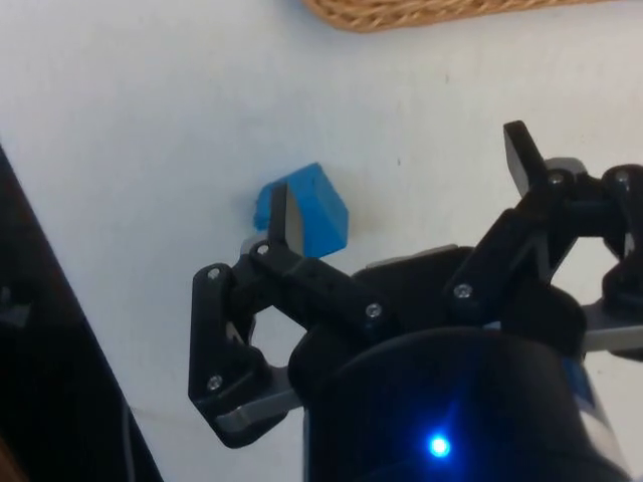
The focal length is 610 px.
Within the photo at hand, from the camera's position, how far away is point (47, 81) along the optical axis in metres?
0.425

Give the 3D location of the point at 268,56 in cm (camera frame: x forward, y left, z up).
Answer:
(40.4, 3.6, 12.9)

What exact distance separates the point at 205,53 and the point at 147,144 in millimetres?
84

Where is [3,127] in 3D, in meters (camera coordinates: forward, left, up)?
(0.448, 0.232, 0.091)

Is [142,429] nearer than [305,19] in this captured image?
No

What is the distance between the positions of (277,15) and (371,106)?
0.280 ft

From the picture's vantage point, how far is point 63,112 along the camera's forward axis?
43.8 centimetres

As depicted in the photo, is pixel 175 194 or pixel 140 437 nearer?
pixel 175 194

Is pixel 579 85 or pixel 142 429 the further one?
pixel 142 429

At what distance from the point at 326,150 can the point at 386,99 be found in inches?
2.21

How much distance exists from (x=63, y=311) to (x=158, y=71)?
1283mm

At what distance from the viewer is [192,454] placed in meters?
0.665

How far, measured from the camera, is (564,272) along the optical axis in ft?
1.620

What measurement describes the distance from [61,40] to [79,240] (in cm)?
16.5

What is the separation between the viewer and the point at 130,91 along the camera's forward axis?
42.5 cm

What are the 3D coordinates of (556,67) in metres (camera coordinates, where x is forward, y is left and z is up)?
(0.397, -0.150, 0.119)

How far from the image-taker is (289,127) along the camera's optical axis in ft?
1.417

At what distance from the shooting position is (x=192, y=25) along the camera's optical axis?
39.6cm

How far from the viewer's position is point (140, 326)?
558 mm

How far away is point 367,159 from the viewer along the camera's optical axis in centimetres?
44.3

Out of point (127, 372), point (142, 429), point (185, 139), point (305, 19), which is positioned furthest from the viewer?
point (142, 429)

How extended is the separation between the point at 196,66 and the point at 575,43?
24.4 cm

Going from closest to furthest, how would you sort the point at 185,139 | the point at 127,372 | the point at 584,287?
the point at 185,139, the point at 584,287, the point at 127,372
